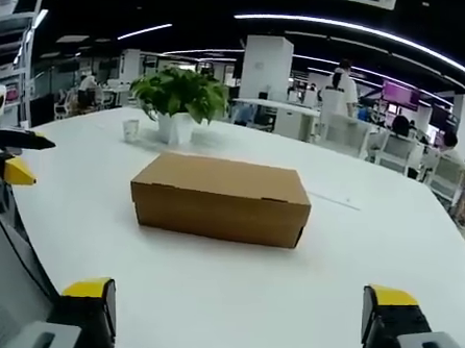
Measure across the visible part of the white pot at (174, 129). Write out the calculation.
Real size ≈ 13.6 cm
Edge pixels: (158, 129), (192, 129)
Apparent size = 192 - 158 = 34 px
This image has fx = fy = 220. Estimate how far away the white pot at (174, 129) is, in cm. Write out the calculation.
Depth = focal length × real size / apparent size = 220 × 13.6 / 34 = 88.0 cm
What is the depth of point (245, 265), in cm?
32.5
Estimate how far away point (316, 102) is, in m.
5.278
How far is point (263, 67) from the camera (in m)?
5.154
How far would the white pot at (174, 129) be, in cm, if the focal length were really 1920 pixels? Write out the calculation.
Depth = focal length × real size / apparent size = 1920 × 13.6 / 34 = 768.0 cm
